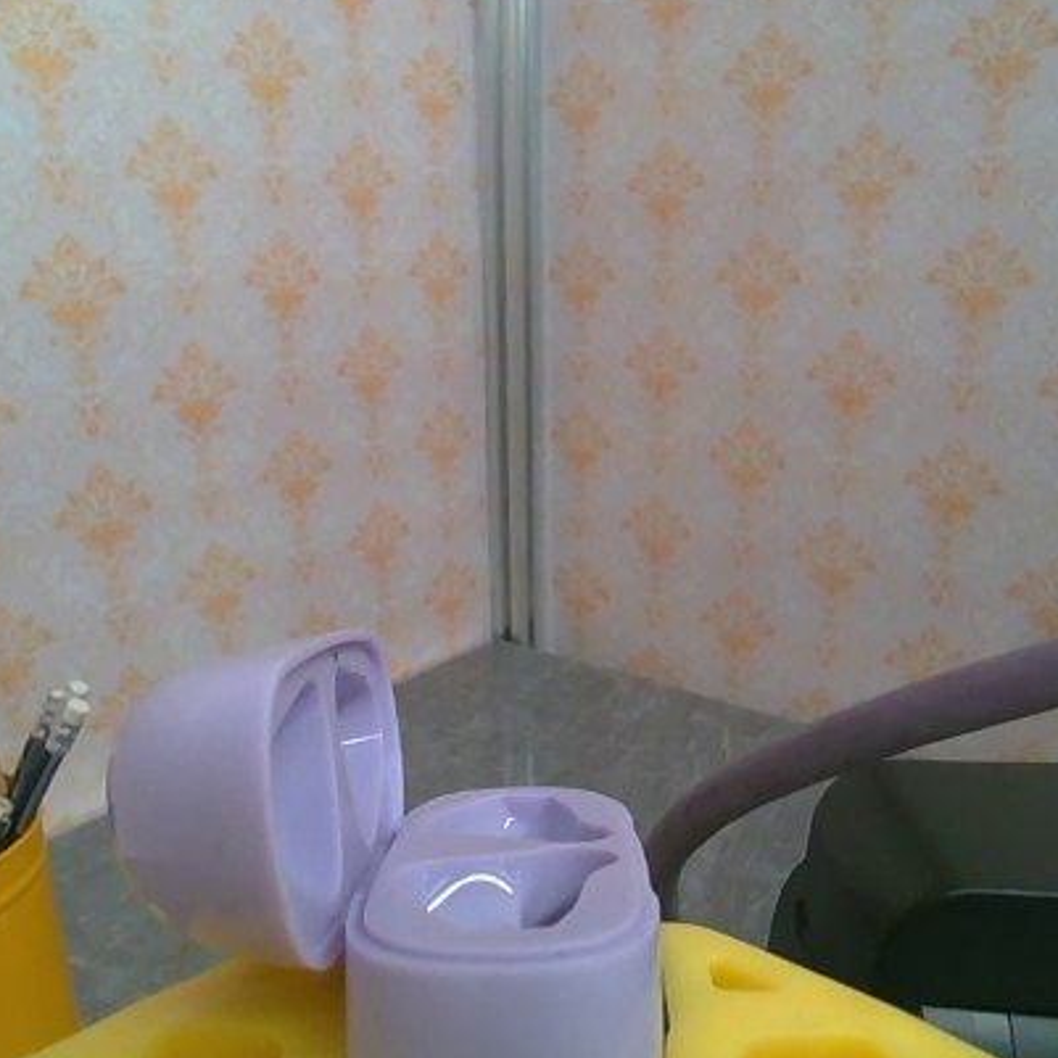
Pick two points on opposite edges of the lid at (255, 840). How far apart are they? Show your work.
True size ≈ 1.9 cm
Opposite edges: (255, 655), (255, 956)
Apparent size = 956 − 655 = 301 px
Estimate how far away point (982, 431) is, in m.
0.62
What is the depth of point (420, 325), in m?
0.76
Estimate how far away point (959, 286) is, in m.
0.61
